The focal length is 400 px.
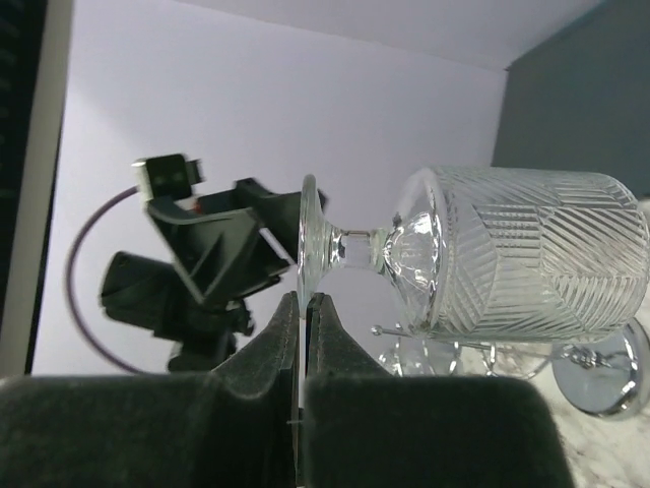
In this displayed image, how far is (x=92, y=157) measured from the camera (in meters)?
0.824

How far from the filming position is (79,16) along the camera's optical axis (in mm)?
791

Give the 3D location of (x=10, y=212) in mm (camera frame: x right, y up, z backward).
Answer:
(-1996, 213, -2470)

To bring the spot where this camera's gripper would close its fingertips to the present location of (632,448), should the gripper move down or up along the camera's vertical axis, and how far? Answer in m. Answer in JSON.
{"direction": "down", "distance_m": 0.220}

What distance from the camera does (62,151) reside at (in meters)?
0.818

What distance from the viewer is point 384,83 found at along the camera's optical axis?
2.841 feet

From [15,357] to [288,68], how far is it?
290.8cm

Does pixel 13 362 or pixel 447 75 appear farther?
pixel 13 362

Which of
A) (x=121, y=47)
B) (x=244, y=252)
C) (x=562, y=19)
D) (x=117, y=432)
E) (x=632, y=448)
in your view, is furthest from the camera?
(x=121, y=47)

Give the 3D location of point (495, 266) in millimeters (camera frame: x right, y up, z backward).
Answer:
(51, -6, -121)

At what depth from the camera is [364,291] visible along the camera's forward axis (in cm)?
91.3

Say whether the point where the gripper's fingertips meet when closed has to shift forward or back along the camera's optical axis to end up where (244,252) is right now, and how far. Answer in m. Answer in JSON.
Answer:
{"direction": "forward", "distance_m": 0.112}

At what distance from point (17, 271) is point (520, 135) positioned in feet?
9.999

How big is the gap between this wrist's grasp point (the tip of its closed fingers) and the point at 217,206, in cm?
22.0

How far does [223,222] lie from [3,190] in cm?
288.0

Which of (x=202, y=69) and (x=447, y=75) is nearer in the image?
(x=202, y=69)

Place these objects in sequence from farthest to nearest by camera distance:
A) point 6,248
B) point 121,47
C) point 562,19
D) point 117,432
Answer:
point 6,248 → point 121,47 → point 562,19 → point 117,432

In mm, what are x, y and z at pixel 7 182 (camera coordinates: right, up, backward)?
(-1973, 396, -2419)

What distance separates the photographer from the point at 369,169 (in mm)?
883

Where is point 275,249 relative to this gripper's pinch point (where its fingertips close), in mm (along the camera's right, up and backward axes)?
(-39, 17, -189)

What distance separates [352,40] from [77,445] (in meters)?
0.942

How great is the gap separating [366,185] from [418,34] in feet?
1.066

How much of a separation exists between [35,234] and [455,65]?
9.166 feet

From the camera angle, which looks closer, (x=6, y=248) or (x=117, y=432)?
(x=117, y=432)

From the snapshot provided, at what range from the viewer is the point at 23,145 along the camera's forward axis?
8.138ft

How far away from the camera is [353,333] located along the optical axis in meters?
0.097

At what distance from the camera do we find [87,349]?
86.7 cm
